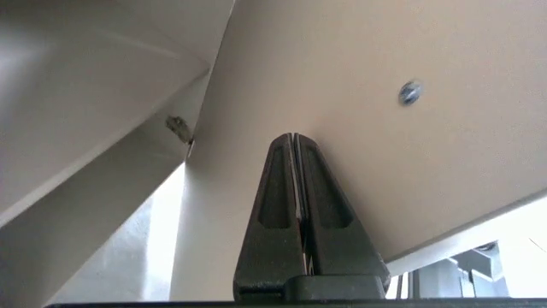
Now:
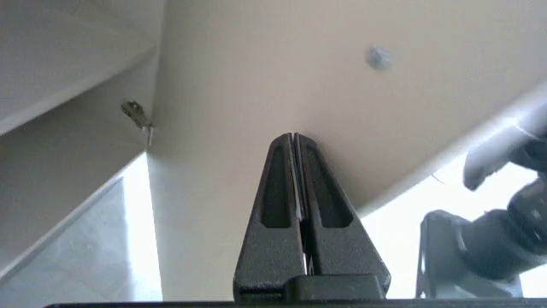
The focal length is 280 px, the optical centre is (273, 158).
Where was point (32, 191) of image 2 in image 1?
[86, 206]
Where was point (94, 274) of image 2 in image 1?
[138, 284]
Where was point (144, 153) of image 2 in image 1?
[183, 164]
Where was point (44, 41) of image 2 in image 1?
[119, 71]
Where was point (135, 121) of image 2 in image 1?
[178, 135]
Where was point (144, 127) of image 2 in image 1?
[187, 142]
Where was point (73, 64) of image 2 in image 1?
[145, 91]
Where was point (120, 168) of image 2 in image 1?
[160, 183]
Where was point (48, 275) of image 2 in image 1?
[97, 286]
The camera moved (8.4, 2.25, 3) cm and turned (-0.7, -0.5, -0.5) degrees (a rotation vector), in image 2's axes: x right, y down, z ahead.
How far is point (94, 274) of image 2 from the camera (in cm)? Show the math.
In image 1: (138, 284)
Lens distortion: small
Corrected for the turn = (138, 284) rotated by (0.7, 0.5, 0.5) degrees = (141, 278)
Shift in x = 141 - 94 = 47 px
Pixels from centre = 141 - 273 = -132 px
Depth = (focal length × move right - pixels from centre × move ahead) / shift = (280 × 8.4 - (-132) × 3) / 47 = (2352 - (-396)) / 47 = 2748 / 47 = 58.5 cm
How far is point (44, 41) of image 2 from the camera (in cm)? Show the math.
In image 1: (119, 71)
Lens distortion: small
Corrected for the turn = (119, 71) rotated by (0.7, 0.5, 0.5) degrees = (122, 66)
Shift in x = 122 - 44 = 78 px
Pixels from centre = 122 - 273 = -151 px
Depth = (focal length × move right - pixels from centre × move ahead) / shift = (280 × 8.4 - (-151) × 3) / 78 = (2352 - (-453)) / 78 = 2805 / 78 = 36.0 cm
